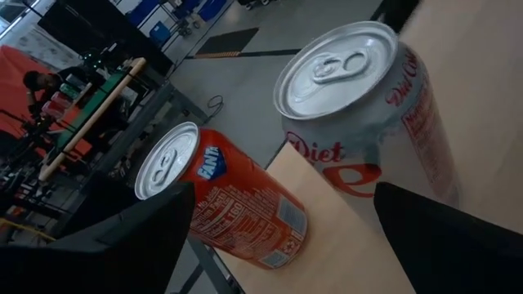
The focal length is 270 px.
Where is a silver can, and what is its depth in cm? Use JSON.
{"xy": [368, 122], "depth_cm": 9.6}
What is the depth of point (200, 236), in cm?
16.1
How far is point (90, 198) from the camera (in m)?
1.86
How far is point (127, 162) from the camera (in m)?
2.68
